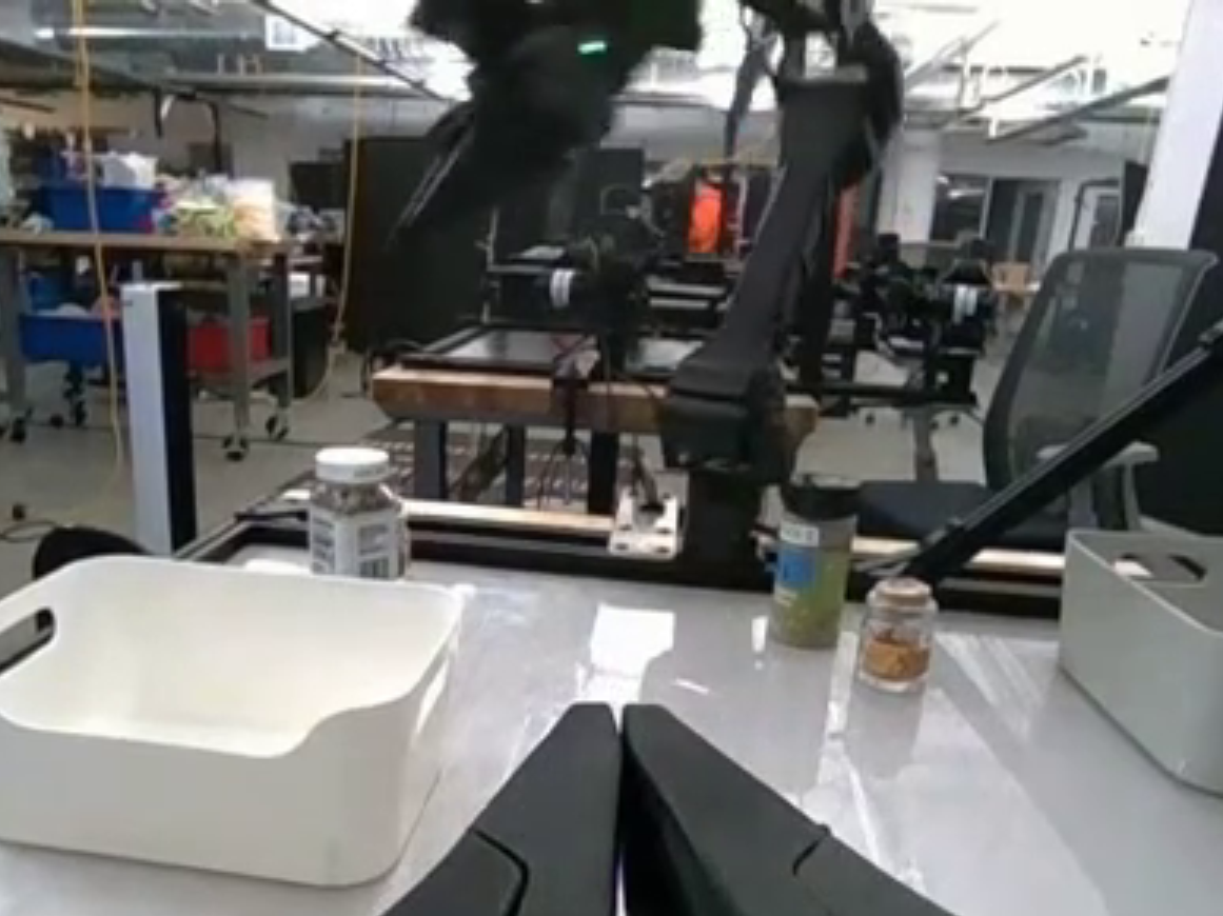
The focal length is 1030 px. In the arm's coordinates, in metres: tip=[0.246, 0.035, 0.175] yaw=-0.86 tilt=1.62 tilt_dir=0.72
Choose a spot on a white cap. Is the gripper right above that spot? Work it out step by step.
White cap: at (346, 462)
Spot straight below the gripper: below the picture
Offset right in the picture ~ -0.109 m
Offset up in the picture ~ 0.433 m
Picture right, in the arm's axes = (cos(yaw), sin(yaw)) = (cos(-0.86), sin(-0.86)) = (0.652, -0.758)
Picture up, in the arm's axes = (-sin(yaw), cos(yaw)) = (0.758, 0.652)
Move = offset right * picture right + offset up * picture up = -0.109 * (0.652, -0.758) + 0.433 * (0.758, 0.652) = (0.257, 0.365) m
New position = tip + move = (0.246, 0.035) + (0.257, 0.365) = (0.503, 0.400) m
Length of the move = sqrt(0.257**2 + 0.365**2) = 0.446 m
Lined up (within 0.02 m)? 0.446 >= 0.02, so no
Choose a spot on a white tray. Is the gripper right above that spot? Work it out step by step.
White tray: at (282, 677)
Spot straight below the gripper: below the picture
Offset right in the picture ~ -0.129 m
Offset up in the picture ~ 0.356 m
Picture right, in the arm's axes = (cos(yaw), sin(yaw)) = (cos(-0.86), sin(-0.86)) = (0.652, -0.758)
Picture up, in the arm's axes = (-sin(yaw), cos(yaw)) = (0.758, 0.652)
Move = offset right * picture right + offset up * picture up = -0.129 * (0.652, -0.758) + 0.356 * (0.758, 0.652) = (0.186, 0.330) m
New position = tip + move = (0.246, 0.035) + (0.186, 0.330) = (0.432, 0.365) m
Length of the move = sqrt(0.186**2 + 0.330**2) = 0.379 m
Lined up (within 0.02 m)? 0.379 >= 0.02, so no
